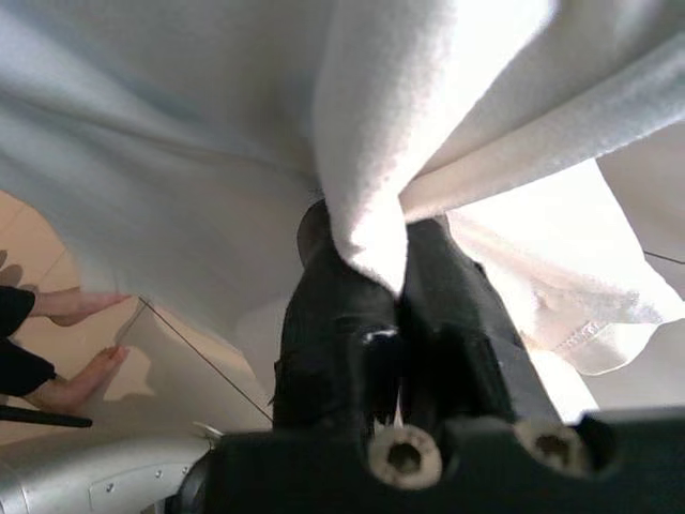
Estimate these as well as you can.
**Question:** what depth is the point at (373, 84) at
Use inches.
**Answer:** About 3.3in.

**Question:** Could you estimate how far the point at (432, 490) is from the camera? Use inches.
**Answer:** About 2.4in.

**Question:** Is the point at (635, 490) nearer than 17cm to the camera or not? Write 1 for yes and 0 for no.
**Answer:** 1

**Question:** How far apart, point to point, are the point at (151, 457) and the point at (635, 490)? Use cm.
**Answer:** About 43.9cm.

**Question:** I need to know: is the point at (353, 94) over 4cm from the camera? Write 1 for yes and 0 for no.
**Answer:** 1

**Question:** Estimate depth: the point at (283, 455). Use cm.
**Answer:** About 5.3cm.

